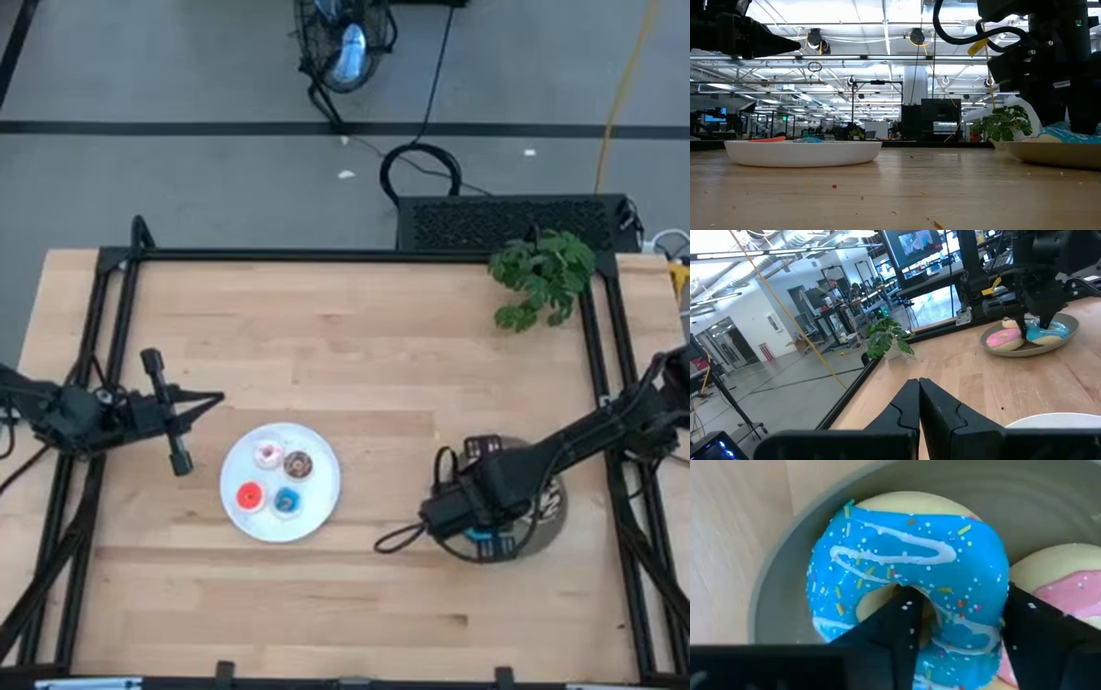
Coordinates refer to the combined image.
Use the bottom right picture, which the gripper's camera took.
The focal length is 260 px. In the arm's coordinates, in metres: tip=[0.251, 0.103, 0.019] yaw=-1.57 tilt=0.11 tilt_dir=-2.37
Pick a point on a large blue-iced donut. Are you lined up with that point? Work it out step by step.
Large blue-iced donut: at (908, 553)
Spot straight below the gripper: (959, 590)
Offset right in the picture: about -0.020 m
Offset up in the picture: about 0.025 m
Picture right, in the arm's axes = (cos(yaw), sin(yaw)) = (cos(-1.57), sin(-1.57)) = (0.001, -1.000)
Picture up, in the arm's axes = (-sin(yaw), cos(yaw)) = (1.000, 0.001)
Move = offset right * picture right + offset up * picture up = -0.020 * (0.001, -1.000) + 0.025 * (1.000, 0.001) = (0.025, 0.020) m
New position = tip + move = (0.251, 0.103) + (0.025, 0.020) = (0.276, 0.123) m
Distance to move = sqrt(0.025^2 + 0.020^2) = 0.032 m
Lined up (within 0.02 m)? 0.032 >= 0.02, so no
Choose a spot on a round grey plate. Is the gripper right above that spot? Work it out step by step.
Round grey plate: at (1014, 488)
Spot straight below the gripper: (959, 590)
Offset right in the picture: about 0.027 m
Offset up in the picture: about 0.037 m
Picture right, in the arm's axes = (cos(yaw), sin(yaw)) = (cos(-1.57), sin(-1.57)) = (0.001, -1.000)
Picture up, in the arm's axes = (-sin(yaw), cos(yaw)) = (1.000, 0.001)
Move = offset right * picture right + offset up * picture up = 0.027 * (0.001, -1.000) + 0.037 * (1.000, 0.001) = (0.037, -0.027) m
New position = tip + move = (0.251, 0.103) + (0.037, -0.027) = (0.288, 0.076) m
Distance to move = sqrt(0.037^2 + (-0.027)^2) = 0.046 m
Lined up (within 0.02 m)? 0.046 >= 0.02, so no
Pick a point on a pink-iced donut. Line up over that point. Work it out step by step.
Pink-iced donut: at (1087, 594)
Spot straight below the gripper: (959, 590)
Offset right in the picture: about 0.049 m
Offset up in the picture: about 0.003 m
Picture right, in the arm's axes = (cos(yaw), sin(yaw)) = (cos(-1.57), sin(-1.57)) = (0.001, -1.000)
Picture up, in the arm's axes = (-sin(yaw), cos(yaw)) = (1.000, 0.001)
Move = offset right * picture right + offset up * picture up = 0.049 * (0.001, -1.000) + 0.003 * (1.000, 0.001) = (0.003, -0.049) m
New position = tip + move = (0.251, 0.103) + (0.003, -0.049) = (0.254, 0.054) m
Distance to move = sqrt(0.003^2 + (-0.049)^2) = 0.049 m
Lined up already (within 0.02 m)? 0.049 >= 0.02, so no
